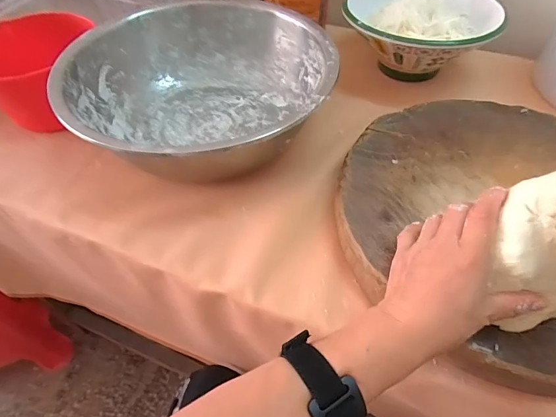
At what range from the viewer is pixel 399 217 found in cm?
38.0

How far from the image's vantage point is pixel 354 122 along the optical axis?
21.41 inches

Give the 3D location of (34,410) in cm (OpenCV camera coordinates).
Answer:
(-63.3, 52.3, 96.0)

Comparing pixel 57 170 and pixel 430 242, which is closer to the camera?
pixel 430 242

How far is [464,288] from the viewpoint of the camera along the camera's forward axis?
259 millimetres

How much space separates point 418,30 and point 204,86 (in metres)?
0.337

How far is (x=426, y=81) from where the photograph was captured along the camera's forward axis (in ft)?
2.063

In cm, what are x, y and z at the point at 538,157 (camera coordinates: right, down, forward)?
(29.8, -5.8, 41.8)

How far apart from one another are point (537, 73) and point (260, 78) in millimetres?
445

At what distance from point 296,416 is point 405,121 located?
0.376 metres

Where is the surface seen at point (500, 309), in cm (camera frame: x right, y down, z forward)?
(16.6, 7.5, 27.1)

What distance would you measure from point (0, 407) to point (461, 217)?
47.14 inches

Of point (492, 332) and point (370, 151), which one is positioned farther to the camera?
point (370, 151)

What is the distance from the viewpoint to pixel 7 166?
0.492 metres

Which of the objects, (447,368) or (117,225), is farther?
(117,225)

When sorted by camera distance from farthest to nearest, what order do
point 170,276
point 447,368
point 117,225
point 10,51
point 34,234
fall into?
point 10,51 → point 34,234 → point 117,225 → point 170,276 → point 447,368

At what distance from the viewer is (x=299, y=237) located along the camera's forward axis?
16.11 inches

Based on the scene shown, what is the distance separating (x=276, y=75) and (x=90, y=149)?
29.7 cm

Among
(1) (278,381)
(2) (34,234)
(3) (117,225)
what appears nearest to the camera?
(1) (278,381)

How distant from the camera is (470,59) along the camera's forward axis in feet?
2.041

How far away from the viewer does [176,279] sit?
1.310 feet

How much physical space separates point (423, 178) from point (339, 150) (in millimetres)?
129

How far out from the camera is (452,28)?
0.537 meters
